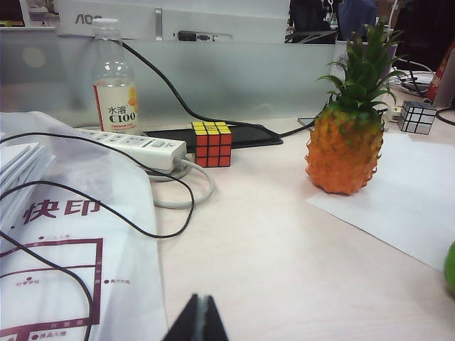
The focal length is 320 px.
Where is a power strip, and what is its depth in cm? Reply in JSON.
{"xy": [134, 146], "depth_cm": 46.8}
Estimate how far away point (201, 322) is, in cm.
9.3
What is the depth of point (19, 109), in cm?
57.8
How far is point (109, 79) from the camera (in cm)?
50.9
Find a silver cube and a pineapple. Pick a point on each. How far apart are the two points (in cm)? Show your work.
Silver cube: at (416, 116), depth ≈ 71.5 cm
Pineapple: at (346, 149), depth ≈ 42.5 cm
Offset across the image ≈ 27.1 cm
Depth offset = 71.5 − 42.5 = 29.0 cm
Distance = √(offset across the image² + depth offset²) = √(27.1² + 29.0²) = 39.7 cm
